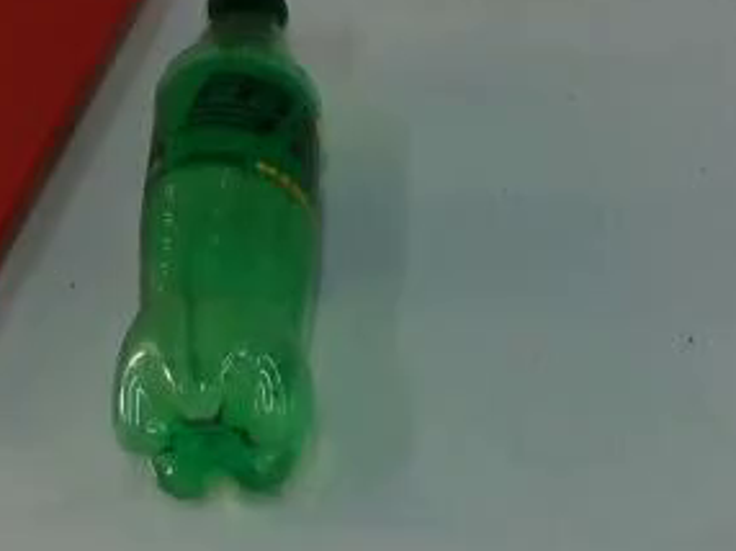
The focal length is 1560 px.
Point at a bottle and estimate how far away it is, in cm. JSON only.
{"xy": [214, 400], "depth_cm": 46.0}
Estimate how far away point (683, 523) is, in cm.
47.9
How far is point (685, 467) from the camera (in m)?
0.494
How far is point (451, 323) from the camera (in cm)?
54.1
